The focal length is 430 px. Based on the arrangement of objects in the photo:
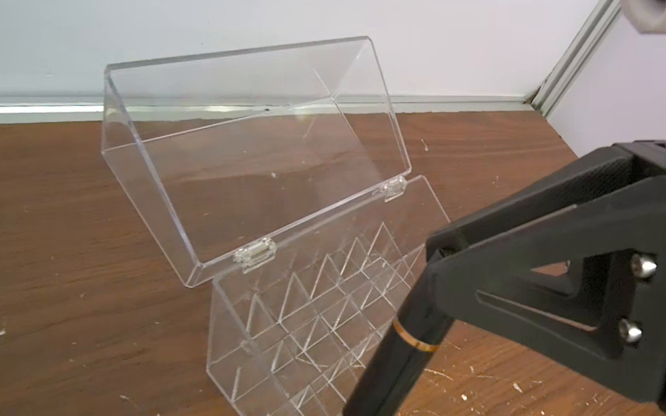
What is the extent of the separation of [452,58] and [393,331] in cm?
53.5

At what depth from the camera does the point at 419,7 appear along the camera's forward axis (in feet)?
1.751

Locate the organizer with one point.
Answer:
(249, 370)

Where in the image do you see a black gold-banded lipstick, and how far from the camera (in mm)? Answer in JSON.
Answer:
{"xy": [390, 370], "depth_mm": 155}

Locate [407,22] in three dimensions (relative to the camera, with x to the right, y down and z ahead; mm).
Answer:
(97, -208, 545)

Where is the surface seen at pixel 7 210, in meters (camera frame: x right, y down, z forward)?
(-0.214, 0.005, 0.356)

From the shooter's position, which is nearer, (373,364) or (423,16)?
(373,364)

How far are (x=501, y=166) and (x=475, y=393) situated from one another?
325 mm

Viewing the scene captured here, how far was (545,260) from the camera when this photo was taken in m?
0.120

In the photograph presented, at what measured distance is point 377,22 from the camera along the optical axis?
530 millimetres

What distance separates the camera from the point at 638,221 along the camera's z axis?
105 millimetres

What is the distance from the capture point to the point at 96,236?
0.357m

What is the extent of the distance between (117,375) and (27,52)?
0.269 meters

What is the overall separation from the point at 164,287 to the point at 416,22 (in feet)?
1.328

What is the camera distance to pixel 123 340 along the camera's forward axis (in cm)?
31.0

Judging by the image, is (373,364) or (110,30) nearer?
(373,364)

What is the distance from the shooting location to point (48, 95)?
439 millimetres

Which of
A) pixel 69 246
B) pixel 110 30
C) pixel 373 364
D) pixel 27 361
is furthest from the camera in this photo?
pixel 110 30

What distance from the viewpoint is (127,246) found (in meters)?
0.357
